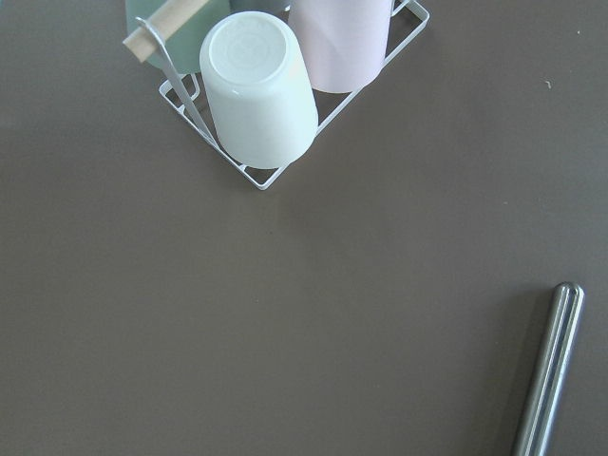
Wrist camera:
> Depth to point [428, 401], please.
380 millimeters
> What's the range from the camera to point [237, 418]?
378 millimeters
> Please tell me whether point [263, 28] or point [576, 328] is farther from the camera.
point [576, 328]
> Estimate the distance from the camera to point [60, 182].
406 millimeters
> Estimate the distance that separates point [576, 328] and point [537, 396].
67 millimeters
> How far apart are point [60, 182] and point [117, 404] in real space, point to point?
205 millimeters
> what depth is point [117, 404] at
379 millimeters
